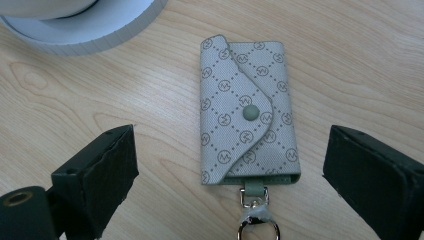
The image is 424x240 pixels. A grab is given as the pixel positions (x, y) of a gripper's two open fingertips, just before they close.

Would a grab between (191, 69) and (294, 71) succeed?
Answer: Yes

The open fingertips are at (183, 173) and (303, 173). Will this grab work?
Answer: No

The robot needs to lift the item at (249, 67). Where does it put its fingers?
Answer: [[187, 110], [303, 108]]

